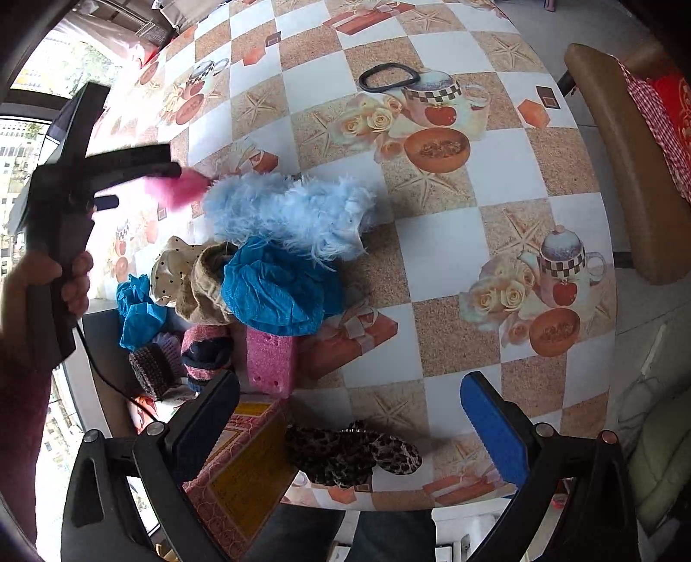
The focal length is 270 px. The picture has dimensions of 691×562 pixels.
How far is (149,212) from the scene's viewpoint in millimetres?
257

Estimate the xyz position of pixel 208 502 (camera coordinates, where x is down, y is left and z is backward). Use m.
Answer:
(0.123, 0.083, -0.107)

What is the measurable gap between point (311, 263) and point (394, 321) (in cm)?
7.8

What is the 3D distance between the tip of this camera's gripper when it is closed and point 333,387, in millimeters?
103

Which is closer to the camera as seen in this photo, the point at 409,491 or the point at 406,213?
the point at 406,213

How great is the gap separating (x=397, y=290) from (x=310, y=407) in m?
0.133

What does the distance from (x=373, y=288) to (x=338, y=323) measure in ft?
0.131

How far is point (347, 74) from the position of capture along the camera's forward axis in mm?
182

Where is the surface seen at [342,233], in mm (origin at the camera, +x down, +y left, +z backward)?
(-36, 4, -153)

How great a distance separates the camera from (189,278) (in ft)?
0.647

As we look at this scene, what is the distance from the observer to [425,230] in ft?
0.616

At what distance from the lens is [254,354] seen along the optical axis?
8.38 inches

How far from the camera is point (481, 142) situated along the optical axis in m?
0.166

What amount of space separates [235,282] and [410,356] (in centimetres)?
14.0

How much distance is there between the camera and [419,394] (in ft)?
0.671

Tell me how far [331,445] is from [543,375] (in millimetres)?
187

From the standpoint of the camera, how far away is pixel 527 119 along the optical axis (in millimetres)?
150

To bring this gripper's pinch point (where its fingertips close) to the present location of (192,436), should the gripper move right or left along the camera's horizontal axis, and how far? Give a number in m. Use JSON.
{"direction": "left", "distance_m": 0.053}

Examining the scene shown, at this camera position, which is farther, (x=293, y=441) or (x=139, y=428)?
(x=139, y=428)

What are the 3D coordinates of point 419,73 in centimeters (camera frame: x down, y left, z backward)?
(-19.5, -6.2, -16.7)

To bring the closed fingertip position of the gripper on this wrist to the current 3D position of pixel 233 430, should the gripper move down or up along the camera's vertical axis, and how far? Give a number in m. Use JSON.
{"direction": "down", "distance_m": 0.066}

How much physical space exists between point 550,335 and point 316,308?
18.7cm

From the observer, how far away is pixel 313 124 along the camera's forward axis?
0.197m

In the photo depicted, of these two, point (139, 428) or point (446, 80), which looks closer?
point (446, 80)

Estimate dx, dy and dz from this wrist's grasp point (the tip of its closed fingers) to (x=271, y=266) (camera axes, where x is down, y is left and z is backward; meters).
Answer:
(-0.054, 0.047, -0.026)
